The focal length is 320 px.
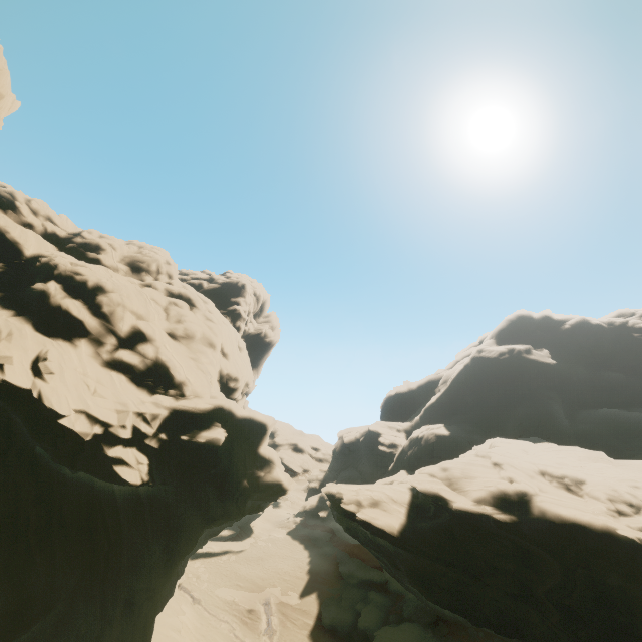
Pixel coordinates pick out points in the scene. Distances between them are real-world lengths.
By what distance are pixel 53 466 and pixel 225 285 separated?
42083mm

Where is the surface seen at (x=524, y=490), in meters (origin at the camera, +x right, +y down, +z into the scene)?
(15.67, 13.04, 24.77)

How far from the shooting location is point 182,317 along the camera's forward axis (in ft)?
105

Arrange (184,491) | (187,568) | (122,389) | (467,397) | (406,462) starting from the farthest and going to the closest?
(467,397), (406,462), (187,568), (122,389), (184,491)

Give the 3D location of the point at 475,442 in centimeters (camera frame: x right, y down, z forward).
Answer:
(2459, 1934, 5094)

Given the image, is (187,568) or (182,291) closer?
(182,291)

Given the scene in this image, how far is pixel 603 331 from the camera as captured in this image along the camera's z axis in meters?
63.8

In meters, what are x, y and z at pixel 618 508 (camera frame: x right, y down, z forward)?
(21.37, 13.44, 23.06)

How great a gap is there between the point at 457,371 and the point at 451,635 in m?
43.7

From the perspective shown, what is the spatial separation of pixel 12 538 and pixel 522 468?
34.5 m

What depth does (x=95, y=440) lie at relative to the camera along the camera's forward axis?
1800 cm

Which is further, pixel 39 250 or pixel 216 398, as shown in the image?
pixel 39 250

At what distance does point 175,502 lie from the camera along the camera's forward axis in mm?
19875

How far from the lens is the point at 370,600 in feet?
125

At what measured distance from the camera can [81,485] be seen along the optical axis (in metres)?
18.7

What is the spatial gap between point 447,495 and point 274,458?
14.3 metres

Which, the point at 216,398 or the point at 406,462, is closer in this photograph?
the point at 216,398

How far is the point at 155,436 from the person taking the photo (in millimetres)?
20125

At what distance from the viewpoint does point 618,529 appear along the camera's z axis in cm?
2091

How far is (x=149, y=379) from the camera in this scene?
23.9 meters

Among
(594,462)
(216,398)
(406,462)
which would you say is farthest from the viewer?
(406,462)

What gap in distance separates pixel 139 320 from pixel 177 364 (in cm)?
618

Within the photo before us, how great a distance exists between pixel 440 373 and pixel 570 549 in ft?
196
